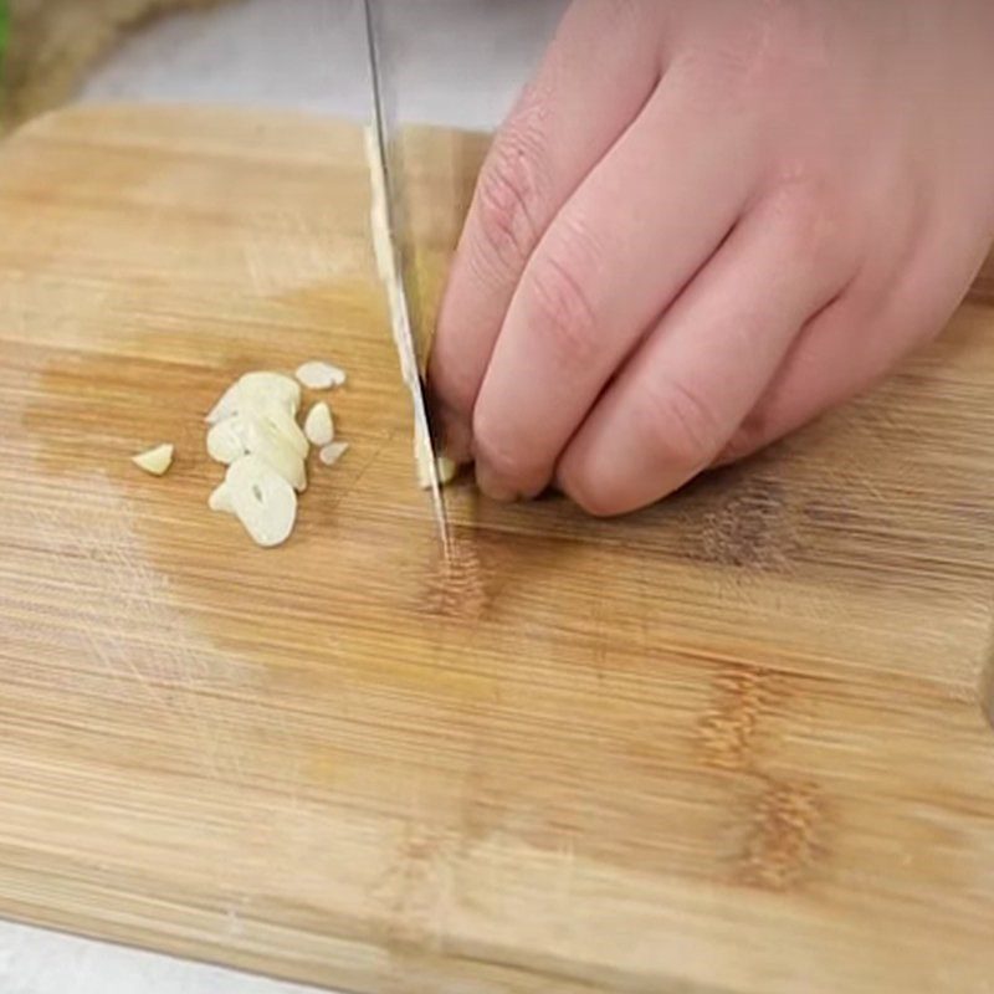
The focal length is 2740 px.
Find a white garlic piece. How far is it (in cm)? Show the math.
Location: (261, 501)
Edges: (240, 459), (282, 543)
Apparent size = sqrt((282 - 240)^2 + (543 - 459)^2) = 94 px
Real size ≈ 1.6 cm
Depth = focal length * real size / apparent size = 2740 * 1.6 / 94 = 46.6 cm
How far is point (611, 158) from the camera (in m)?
0.43
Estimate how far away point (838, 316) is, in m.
0.45
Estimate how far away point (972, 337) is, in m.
0.49
